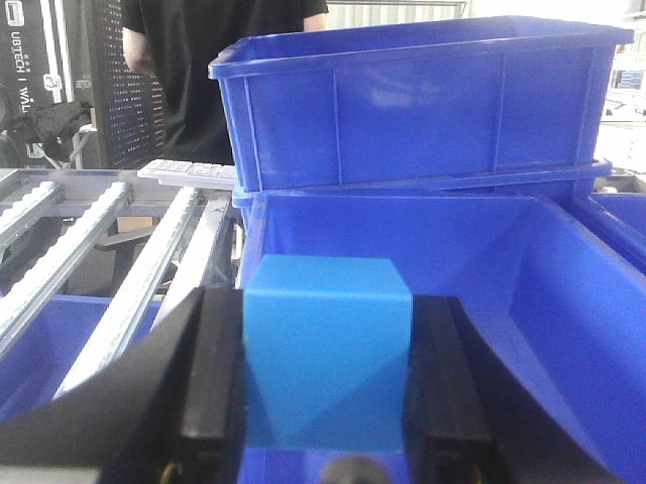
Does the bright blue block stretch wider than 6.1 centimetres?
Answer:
no
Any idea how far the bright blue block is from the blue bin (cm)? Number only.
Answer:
56.2
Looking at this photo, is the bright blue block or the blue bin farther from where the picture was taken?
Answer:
blue bin
